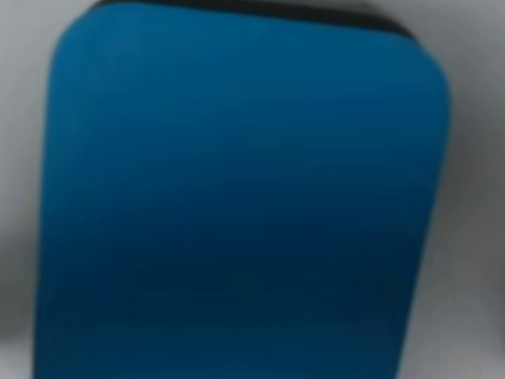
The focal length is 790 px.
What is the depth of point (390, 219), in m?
0.116
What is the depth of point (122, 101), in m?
0.112
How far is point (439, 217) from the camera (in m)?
0.134
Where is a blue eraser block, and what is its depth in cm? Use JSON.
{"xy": [233, 203], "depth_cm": 11.6}
